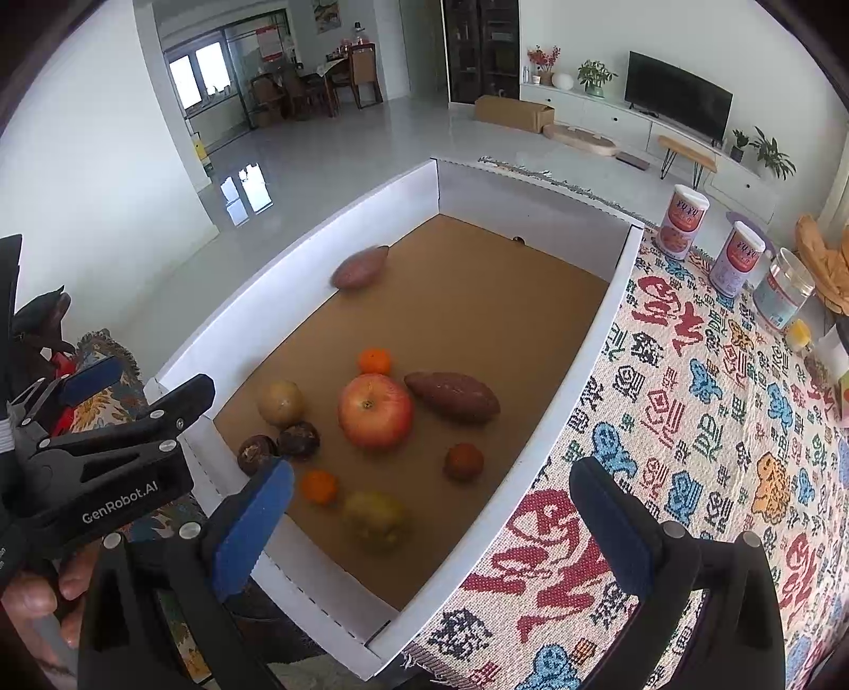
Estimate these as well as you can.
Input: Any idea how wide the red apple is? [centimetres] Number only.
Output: 6.1
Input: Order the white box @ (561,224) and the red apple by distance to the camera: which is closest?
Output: red apple
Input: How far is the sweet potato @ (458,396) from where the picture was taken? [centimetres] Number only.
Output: 27.0
